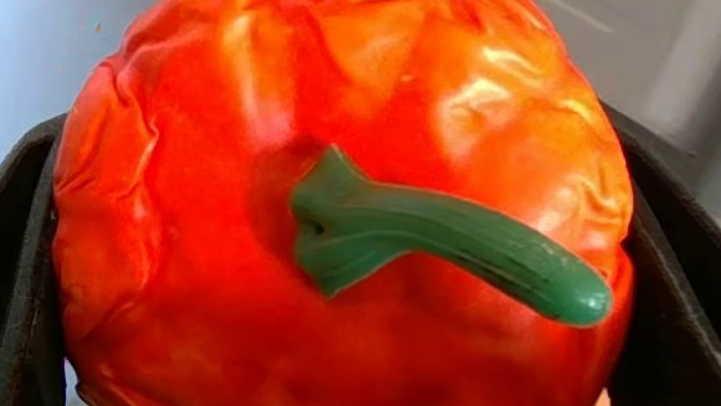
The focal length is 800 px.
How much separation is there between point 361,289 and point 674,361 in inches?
1.33

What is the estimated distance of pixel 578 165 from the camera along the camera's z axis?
87 millimetres

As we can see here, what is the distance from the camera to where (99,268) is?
0.08 meters

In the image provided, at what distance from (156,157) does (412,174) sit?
0.088 ft

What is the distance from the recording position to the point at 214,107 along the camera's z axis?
83 millimetres

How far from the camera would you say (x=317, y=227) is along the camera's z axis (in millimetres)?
78

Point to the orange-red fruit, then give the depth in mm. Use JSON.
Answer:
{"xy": [259, 335], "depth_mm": 82}

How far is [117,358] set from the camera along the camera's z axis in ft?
0.27

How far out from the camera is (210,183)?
3.23 inches

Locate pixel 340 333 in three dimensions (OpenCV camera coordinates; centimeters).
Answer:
(-0.2, 1.3, 8.1)

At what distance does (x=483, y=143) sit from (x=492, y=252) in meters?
0.01

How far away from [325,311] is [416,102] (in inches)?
0.91

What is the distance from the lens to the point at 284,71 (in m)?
0.08

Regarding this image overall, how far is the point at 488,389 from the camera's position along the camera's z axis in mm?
84

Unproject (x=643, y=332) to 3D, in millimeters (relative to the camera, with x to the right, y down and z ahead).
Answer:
(31, 14, 93)

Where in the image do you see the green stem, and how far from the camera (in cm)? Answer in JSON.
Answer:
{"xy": [446, 242], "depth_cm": 7.5}
